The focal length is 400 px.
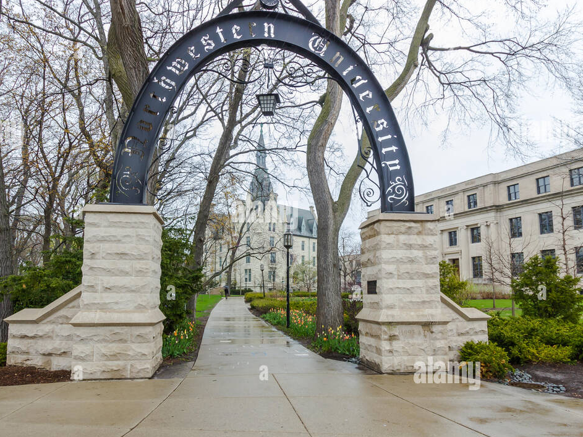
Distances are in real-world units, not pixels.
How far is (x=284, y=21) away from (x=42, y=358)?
6819 millimetres

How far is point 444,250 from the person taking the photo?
48.6 metres

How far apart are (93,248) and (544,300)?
1083 cm

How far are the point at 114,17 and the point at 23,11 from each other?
8.27m

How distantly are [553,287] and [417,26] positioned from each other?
802cm

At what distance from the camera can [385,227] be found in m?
6.69

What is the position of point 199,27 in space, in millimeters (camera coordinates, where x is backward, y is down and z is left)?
(-6861, -3218, 1573)

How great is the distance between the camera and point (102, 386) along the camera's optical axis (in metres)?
5.16

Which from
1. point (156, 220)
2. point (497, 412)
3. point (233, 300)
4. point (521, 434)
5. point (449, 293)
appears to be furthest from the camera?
point (233, 300)

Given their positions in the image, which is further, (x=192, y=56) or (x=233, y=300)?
(x=233, y=300)

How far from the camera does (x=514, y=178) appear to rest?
141 feet

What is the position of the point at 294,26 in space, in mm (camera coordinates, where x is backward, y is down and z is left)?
(-7138, -3312, -34)

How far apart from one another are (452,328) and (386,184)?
2693mm

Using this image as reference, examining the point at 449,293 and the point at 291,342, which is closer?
the point at 291,342

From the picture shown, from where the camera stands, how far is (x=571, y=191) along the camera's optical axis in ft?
118

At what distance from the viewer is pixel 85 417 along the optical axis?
3843 mm

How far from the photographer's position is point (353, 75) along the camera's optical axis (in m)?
7.23

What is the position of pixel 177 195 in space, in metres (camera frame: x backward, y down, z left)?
(-17.90, -1.05, 5.22)

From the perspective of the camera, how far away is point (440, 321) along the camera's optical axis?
253 inches

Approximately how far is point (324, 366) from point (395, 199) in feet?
10.4

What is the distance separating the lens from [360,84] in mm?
7225

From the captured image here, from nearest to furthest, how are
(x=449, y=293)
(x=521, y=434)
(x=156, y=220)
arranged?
(x=521, y=434) < (x=156, y=220) < (x=449, y=293)

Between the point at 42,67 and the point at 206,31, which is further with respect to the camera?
the point at 42,67
